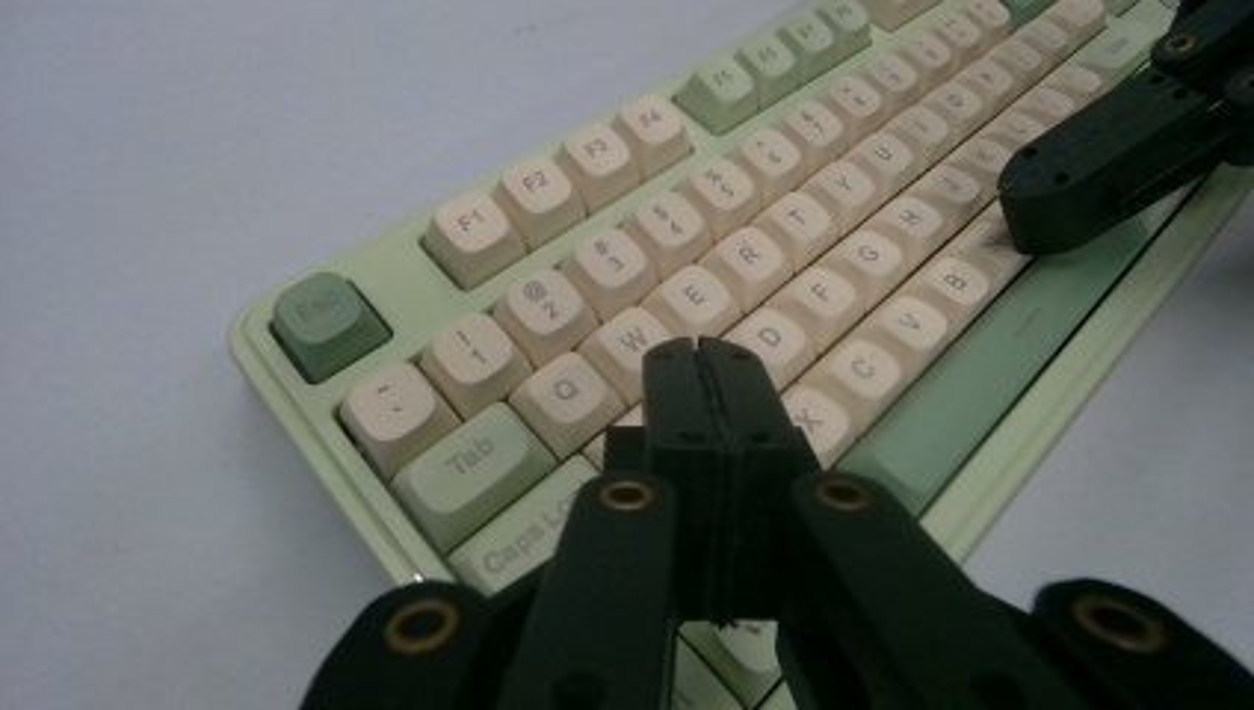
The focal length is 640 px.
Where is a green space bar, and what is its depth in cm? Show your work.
Position in the image: (912, 451)
Edge pixels: (972, 328), (1029, 383)
Apparent size = √((1029 − 972)² + (383 − 328)²) = 79 px
Physical size ≈ 1.7 cm
Depth = focal length × physical size ÷ apparent size = 640 × 1.7 ÷ 79 = 13.8 cm
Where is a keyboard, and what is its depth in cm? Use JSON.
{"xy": [764, 214], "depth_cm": 16.1}
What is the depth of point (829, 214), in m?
0.162
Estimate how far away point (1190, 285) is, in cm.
19.6
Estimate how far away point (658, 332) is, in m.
0.140
